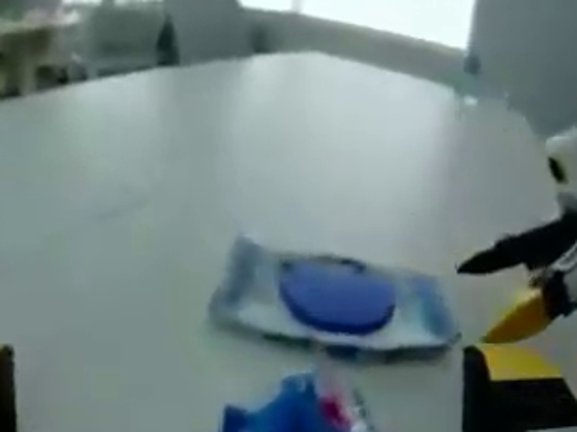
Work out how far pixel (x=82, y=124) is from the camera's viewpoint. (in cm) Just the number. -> 64.4
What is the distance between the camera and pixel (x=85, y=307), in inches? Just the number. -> 11.6
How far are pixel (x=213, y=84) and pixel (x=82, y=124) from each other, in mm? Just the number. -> 469
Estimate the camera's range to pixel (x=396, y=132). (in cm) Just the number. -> 86.8
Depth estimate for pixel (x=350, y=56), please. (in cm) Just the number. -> 228.9
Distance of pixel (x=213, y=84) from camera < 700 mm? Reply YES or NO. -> NO.
